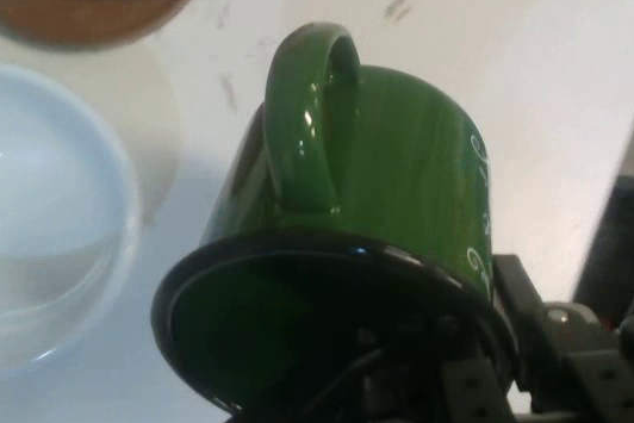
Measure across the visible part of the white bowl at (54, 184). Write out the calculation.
Actual size ≈ 12.1 cm
Opposite edges: (55, 84), (55, 348)
Size in the image = 348 - 84 = 264 px
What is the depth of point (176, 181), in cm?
39.7
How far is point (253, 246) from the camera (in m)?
0.137
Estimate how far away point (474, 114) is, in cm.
41.4
